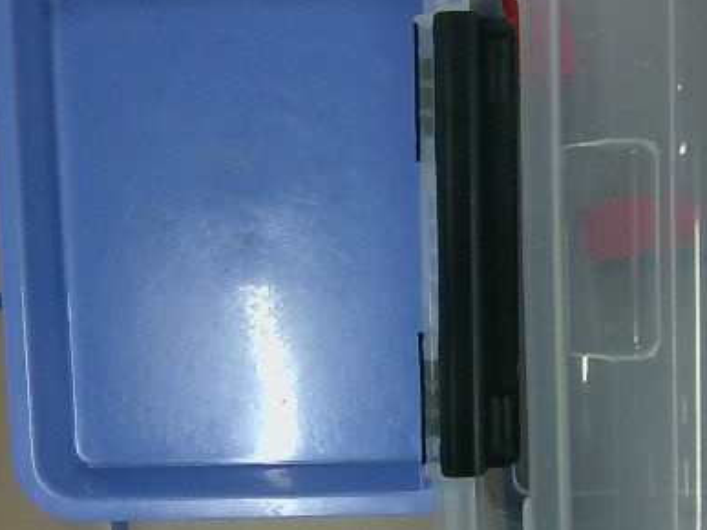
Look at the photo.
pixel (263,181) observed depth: 20 inches
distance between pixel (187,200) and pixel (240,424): 5 inches
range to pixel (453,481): 13 inches
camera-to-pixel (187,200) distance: 20 inches
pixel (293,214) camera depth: 20 inches
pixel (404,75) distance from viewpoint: 19 inches
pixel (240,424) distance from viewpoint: 20 inches
